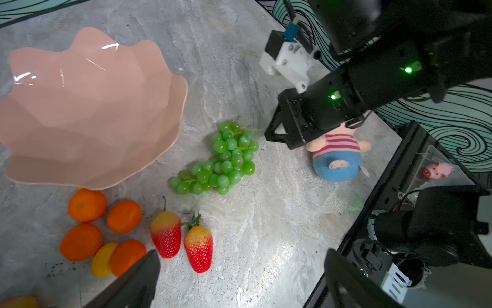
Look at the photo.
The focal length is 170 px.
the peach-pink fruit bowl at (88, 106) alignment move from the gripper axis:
Left: 26.0 centimeters, then up: 2.9 centimeters.
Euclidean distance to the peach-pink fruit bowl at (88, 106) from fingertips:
35.7 centimeters.
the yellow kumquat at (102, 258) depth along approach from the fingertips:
8.7 centimeters.
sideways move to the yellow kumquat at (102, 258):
Left: 18.0 centimeters.
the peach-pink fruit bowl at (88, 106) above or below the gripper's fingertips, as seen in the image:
Above.
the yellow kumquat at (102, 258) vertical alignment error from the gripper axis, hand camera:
Down: 12.2 centimeters.
